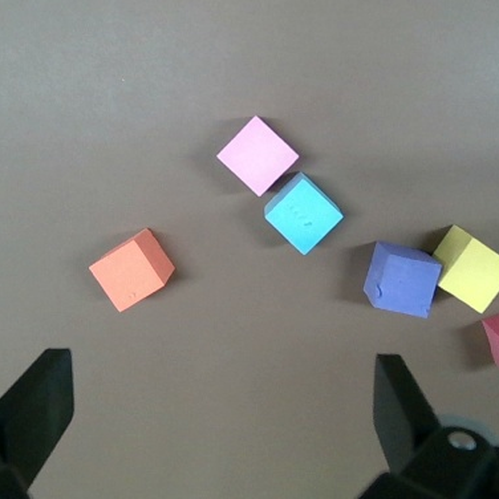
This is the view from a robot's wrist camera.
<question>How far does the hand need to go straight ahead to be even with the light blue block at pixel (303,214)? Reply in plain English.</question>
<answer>Roughly 379 mm ahead of the tips.</answer>
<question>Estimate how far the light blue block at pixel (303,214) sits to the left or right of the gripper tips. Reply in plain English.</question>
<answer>59 mm to the right to line up with the light blue block at pixel (303,214).</answer>
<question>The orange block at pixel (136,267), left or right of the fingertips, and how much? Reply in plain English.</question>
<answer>That's 120 mm to the left.</answer>
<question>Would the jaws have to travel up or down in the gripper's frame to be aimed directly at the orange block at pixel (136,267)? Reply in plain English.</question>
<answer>For pointing at the orange block at pixel (136,267), the required vertical shift in the gripper's frame is down.</answer>
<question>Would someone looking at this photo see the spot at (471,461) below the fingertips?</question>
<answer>Yep.</answer>
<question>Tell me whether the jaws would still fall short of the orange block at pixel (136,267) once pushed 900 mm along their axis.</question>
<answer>nope</answer>
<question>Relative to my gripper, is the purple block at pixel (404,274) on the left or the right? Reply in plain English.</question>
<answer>Right!</answer>
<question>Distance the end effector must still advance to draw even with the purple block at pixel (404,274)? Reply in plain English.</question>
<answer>About 383 mm, forward only.</answer>
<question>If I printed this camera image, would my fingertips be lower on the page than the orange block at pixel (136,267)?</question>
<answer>Yep.</answer>
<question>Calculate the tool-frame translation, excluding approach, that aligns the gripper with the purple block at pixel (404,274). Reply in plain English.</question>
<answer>To line the gripper up with the purple block at pixel (404,274) in its own frame, it should move 168 mm to the right and 66 mm down.</answer>
